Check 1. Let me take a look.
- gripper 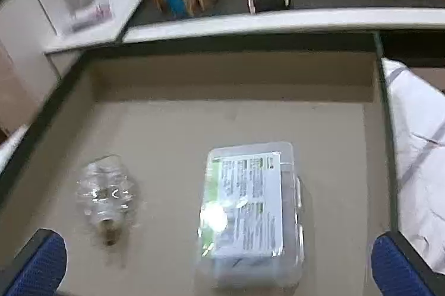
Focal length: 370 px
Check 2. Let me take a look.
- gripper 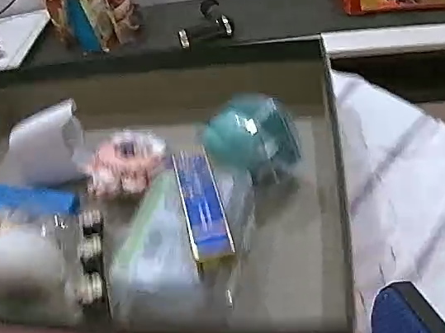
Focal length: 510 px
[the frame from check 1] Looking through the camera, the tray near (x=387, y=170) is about 198 mm away.
